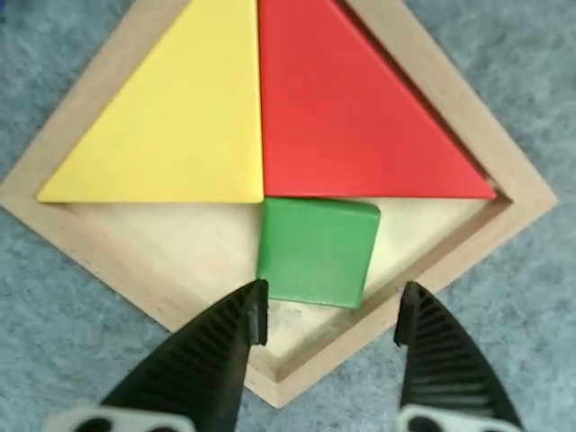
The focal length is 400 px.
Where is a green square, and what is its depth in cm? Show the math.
Pixel: (317, 251)
Endpoints: (260, 244), (370, 257)
Apparent span = sqrt((370 - 260)^2 + (257 - 244)^2) = 111 px
Physical span: about 3.5 cm
Depth = focal length * physical span / apparent span = 400 * 3.5 / 111 = 12.6 cm
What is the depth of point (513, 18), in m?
0.11
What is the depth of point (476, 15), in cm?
10.8
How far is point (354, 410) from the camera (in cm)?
16.3
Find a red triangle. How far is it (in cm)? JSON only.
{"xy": [350, 118], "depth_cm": 11.1}
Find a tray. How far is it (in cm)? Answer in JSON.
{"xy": [503, 217], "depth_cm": 12.1}
